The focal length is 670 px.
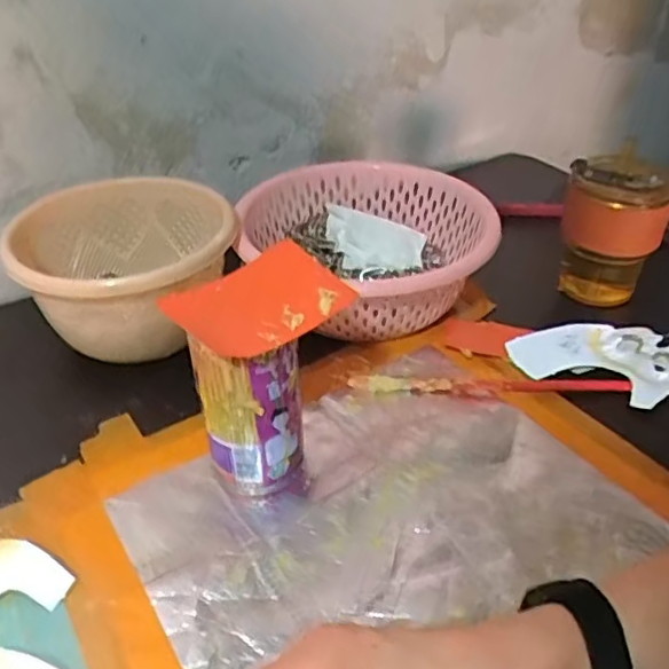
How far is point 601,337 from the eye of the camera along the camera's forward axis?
542 mm

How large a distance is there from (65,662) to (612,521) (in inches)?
12.97

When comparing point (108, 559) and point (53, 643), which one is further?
point (108, 559)

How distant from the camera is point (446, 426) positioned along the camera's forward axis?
1.584 ft

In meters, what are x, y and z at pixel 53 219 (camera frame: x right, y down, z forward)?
(-0.234, -0.096, 0.558)

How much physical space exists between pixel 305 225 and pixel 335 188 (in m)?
0.046

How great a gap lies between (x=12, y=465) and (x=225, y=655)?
323 millimetres

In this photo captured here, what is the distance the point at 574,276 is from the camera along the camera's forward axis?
63.0 cm

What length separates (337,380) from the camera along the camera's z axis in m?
0.531

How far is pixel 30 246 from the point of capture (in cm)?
54.6

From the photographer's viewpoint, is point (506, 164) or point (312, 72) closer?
point (312, 72)

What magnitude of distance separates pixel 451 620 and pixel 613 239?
33.4 centimetres

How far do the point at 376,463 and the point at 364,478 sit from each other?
1.4 centimetres

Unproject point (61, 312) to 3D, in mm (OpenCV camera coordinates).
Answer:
(-203, -17, 498)

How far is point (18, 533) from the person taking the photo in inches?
16.28

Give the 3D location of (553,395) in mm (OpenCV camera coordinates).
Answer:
(168, 47, 514)

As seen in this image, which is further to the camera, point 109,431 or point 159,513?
point 109,431

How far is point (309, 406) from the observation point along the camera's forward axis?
0.507 meters

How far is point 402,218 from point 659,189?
8.93 inches

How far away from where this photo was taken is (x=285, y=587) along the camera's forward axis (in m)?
0.391

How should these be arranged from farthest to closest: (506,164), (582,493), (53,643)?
(506,164) → (582,493) → (53,643)

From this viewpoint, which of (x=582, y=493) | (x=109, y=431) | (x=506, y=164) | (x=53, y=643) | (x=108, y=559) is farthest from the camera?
(x=506, y=164)

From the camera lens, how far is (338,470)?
1.512ft
